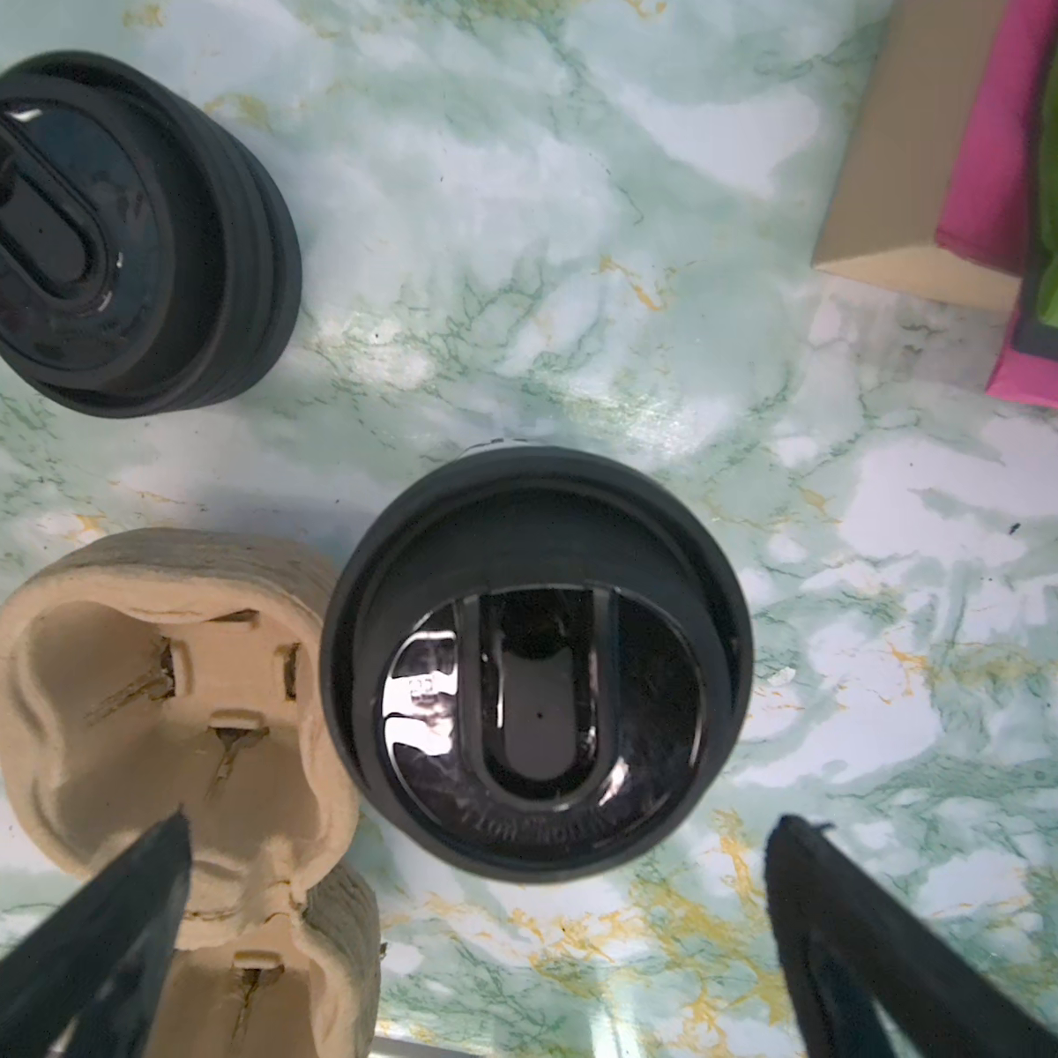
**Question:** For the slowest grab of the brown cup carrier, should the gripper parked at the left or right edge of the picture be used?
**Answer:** right

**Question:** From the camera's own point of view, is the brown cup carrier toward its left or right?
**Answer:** left

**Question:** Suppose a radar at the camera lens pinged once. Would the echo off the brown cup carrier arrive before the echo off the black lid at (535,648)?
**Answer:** no

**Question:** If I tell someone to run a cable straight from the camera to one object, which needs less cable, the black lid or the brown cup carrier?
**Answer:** the black lid

